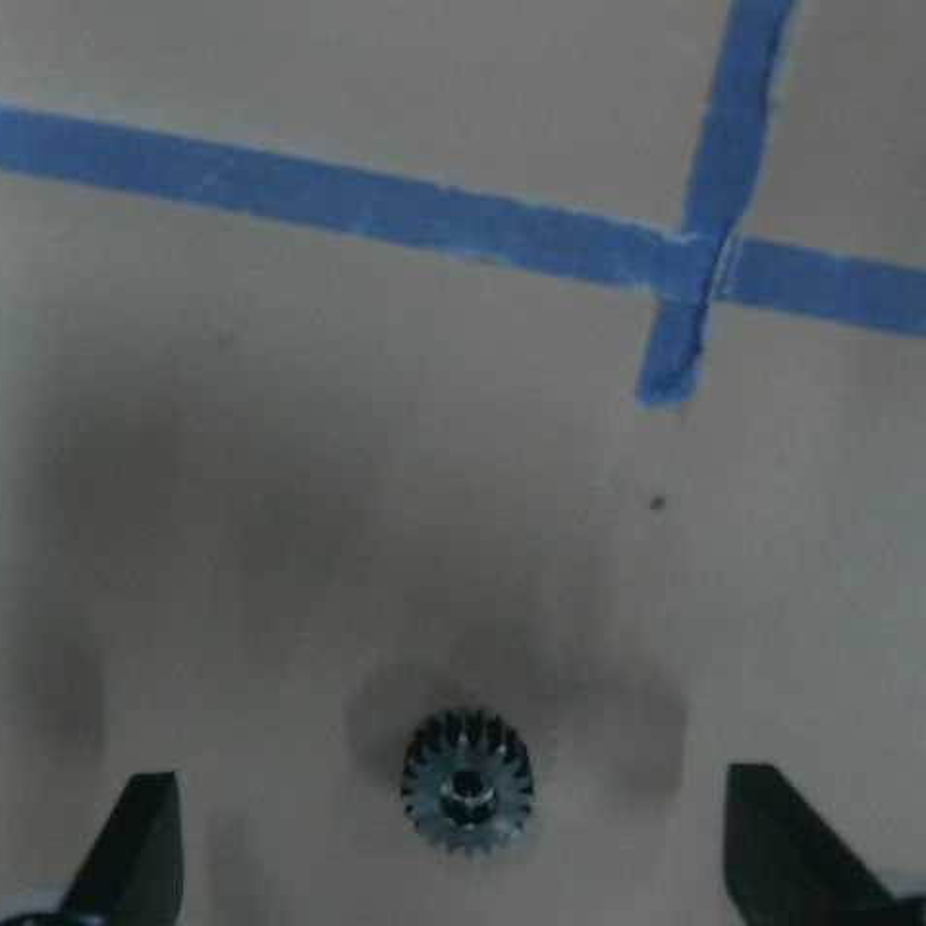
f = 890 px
Work out how much the end effector should move sideways and vertically to point at the small black bearing gear seen at (x=469, y=786). Measure in centimetres. Just the number. Use signs: + is right and down.
0.3, -0.5

